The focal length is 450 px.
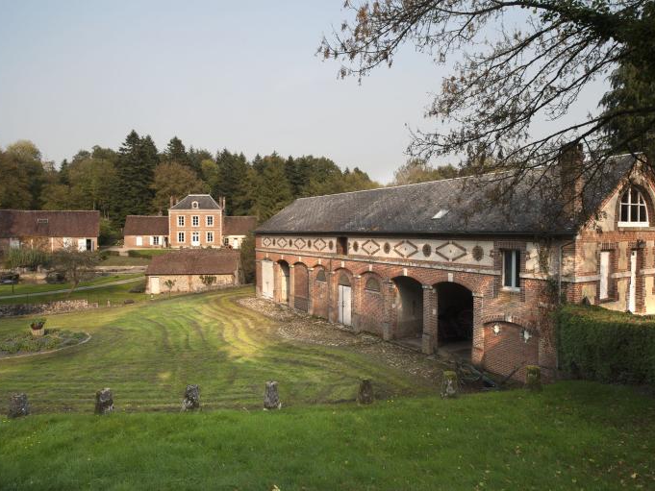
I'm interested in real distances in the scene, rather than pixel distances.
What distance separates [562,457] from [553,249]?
816 cm

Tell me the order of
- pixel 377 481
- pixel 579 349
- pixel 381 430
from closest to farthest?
pixel 377 481 → pixel 381 430 → pixel 579 349

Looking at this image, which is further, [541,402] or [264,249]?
[264,249]

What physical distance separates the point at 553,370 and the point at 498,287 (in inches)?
127

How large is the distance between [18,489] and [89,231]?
6226cm

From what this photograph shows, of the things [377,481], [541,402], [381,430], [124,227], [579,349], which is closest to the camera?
[377,481]

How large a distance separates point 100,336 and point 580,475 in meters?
23.1

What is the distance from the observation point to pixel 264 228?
3411cm

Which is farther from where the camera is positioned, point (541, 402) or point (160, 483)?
point (541, 402)

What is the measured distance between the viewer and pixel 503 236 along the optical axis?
1548cm

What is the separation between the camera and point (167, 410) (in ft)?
43.4

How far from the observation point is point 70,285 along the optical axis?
42294 mm

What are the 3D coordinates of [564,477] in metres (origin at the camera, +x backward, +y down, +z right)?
(-6.84, 3.54, 3.61)

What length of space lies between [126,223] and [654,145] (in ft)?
232

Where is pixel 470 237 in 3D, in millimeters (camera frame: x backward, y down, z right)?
(-16826, -286, 5356)

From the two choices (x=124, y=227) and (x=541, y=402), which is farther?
(x=124, y=227)

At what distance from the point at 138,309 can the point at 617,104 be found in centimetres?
3073

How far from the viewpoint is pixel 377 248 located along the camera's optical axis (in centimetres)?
2199

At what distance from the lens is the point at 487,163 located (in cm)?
943

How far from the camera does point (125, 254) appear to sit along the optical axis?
63.7 meters

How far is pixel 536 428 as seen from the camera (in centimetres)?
890

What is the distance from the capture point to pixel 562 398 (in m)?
10.9

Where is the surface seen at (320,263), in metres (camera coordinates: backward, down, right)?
(-26.82, 1.08, -0.39)
